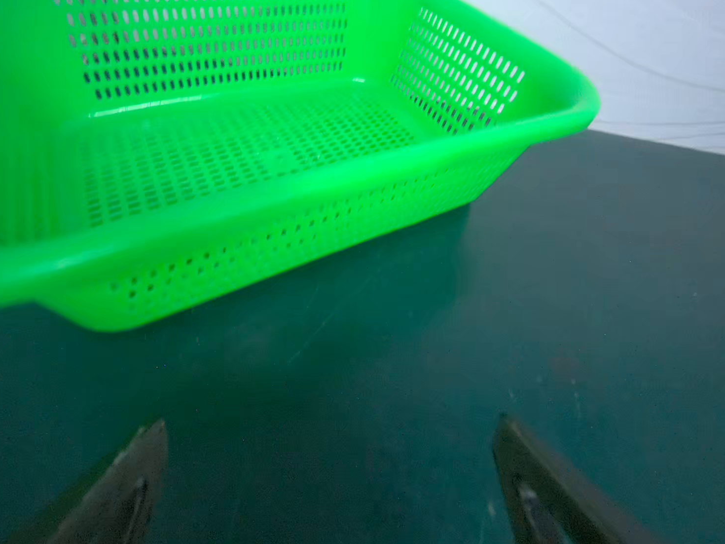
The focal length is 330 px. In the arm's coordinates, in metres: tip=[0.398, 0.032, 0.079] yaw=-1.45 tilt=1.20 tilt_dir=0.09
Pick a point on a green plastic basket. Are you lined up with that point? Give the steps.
Green plastic basket: at (135, 138)
Spot straight below the gripper: (314, 486)
Offset right in the picture ≈ -0.149 m
Offset up in the picture ≈ 0.219 m
Picture right, in the arm's axes = (cos(yaw), sin(yaw)) = (cos(-1.45), sin(-1.45)) = (0.121, -0.993)
Picture up, in the arm's axes = (-sin(yaw), cos(yaw)) = (0.993, 0.121)
Move = offset right · picture right + offset up · picture up = -0.149 · (0.121, -0.993) + 0.219 · (0.993, 0.121) = (0.199, 0.174) m
Goal = tip + move = (0.398, 0.032) + (0.199, 0.174) = (0.597, 0.206) m
Length of the move = √(0.199² + 0.174²) = 0.264 m
Lined up (within 0.02 m)? 0.264 ≥ 0.02, so no
